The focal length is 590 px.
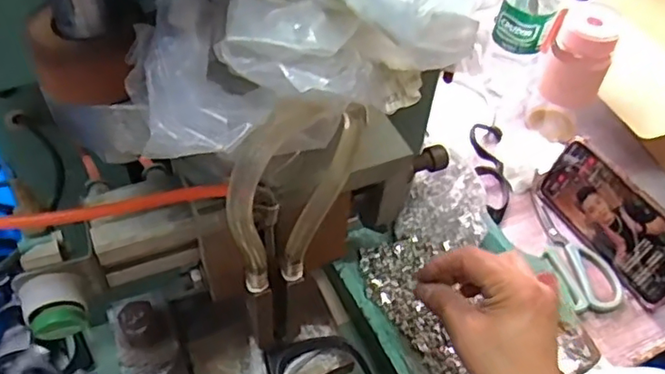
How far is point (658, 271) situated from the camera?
21.15 inches

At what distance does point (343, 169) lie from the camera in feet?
0.702

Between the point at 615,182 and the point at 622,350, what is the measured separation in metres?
0.157

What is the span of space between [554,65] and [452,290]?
1.216 ft

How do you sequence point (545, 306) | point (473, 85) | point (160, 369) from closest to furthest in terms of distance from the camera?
1. point (160, 369)
2. point (545, 306)
3. point (473, 85)

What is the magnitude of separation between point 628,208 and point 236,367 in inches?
16.54

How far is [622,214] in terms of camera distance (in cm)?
55.7

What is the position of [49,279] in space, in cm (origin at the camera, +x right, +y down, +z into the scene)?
(-10.4, 3.4, 21.7)

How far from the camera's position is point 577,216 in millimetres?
602

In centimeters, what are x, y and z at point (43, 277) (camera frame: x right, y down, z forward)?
(-10.6, 3.3, 21.7)

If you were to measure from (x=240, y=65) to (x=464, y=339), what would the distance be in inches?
10.53

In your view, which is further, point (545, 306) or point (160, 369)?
point (545, 306)

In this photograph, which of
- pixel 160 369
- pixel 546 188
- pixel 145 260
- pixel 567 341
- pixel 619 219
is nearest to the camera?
pixel 145 260

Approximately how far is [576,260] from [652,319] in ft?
0.275

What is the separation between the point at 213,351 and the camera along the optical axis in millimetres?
303

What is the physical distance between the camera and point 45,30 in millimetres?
165

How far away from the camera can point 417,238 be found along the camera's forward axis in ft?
1.603

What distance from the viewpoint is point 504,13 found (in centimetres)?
68.7

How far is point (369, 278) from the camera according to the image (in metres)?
0.469

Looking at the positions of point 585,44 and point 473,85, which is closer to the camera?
point 585,44

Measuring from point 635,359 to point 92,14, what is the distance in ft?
1.720

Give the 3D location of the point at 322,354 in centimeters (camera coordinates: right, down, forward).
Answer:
(-0.5, 8.6, 30.2)

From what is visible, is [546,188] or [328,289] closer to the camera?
[328,289]
